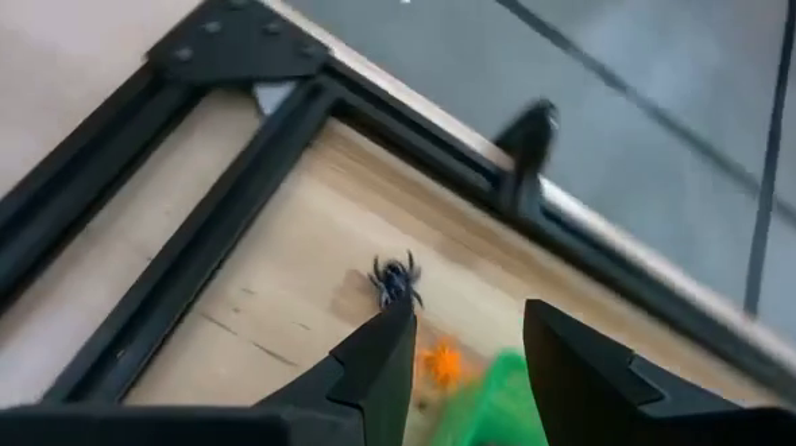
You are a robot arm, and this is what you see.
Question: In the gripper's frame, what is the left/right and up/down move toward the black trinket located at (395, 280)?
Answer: The sideways and vertical offset from the gripper's axis to the black trinket located at (395, 280) is 30mm to the left and 36mm down.

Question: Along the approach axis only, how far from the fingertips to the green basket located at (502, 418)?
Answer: Approx. 74mm.

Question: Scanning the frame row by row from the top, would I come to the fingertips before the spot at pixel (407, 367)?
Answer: Yes.

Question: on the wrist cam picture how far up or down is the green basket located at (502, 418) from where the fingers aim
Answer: Looks like 96mm down.

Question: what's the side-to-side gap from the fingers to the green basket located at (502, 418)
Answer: 23mm to the right.

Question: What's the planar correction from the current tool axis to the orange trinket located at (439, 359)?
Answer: Move the gripper 8mm to the left and 72mm down.

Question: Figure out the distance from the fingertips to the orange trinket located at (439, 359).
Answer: I'd put it at 115mm.

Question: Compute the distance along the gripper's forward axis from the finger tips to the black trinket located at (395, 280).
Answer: Approx. 104mm.

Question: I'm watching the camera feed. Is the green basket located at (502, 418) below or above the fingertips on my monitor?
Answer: The green basket located at (502, 418) appears below the fingertips in the picture.

